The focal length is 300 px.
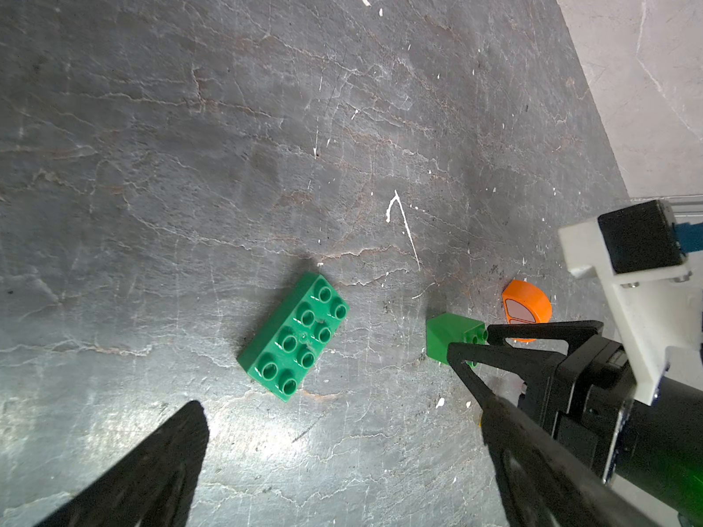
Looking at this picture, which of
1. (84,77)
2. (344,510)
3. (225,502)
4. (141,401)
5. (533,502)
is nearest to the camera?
(533,502)

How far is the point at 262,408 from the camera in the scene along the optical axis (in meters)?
0.18

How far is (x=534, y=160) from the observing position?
0.38m

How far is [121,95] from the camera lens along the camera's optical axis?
127mm

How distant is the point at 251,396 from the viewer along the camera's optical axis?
0.576 ft

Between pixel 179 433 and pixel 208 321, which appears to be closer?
pixel 179 433

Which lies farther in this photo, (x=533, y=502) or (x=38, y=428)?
(x=38, y=428)

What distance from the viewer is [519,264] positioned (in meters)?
0.37

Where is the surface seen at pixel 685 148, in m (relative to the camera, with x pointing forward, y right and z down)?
(0.569, 0.645, -0.208)

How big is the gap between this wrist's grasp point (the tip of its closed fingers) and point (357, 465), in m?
0.17

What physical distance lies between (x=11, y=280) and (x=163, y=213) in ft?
0.19

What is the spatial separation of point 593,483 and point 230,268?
0.520ft

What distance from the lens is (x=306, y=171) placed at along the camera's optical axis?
0.18 metres

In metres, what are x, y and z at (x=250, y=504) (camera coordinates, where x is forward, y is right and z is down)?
(0.180, -0.060, 0.134)

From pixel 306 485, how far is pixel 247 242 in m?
0.16

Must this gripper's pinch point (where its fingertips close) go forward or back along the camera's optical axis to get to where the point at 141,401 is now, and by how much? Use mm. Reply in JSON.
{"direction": "forward", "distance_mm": 45}

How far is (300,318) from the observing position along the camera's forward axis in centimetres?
16.5

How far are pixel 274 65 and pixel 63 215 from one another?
12.6 centimetres

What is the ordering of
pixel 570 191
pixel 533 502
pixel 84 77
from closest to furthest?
pixel 533 502
pixel 84 77
pixel 570 191

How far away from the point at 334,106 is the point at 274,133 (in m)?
0.05

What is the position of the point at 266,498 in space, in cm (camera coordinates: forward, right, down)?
(18.7, -5.2, 13.6)

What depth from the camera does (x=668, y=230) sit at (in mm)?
140

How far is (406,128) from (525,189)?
22.0 centimetres

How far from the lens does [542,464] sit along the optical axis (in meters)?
0.07

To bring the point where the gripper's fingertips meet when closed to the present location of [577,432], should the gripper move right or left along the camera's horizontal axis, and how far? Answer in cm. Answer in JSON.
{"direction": "right", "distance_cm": 11.7}

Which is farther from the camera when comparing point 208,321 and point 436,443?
point 436,443

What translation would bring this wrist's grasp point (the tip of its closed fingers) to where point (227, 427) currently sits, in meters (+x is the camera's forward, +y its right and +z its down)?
(0.072, -0.069, 0.039)
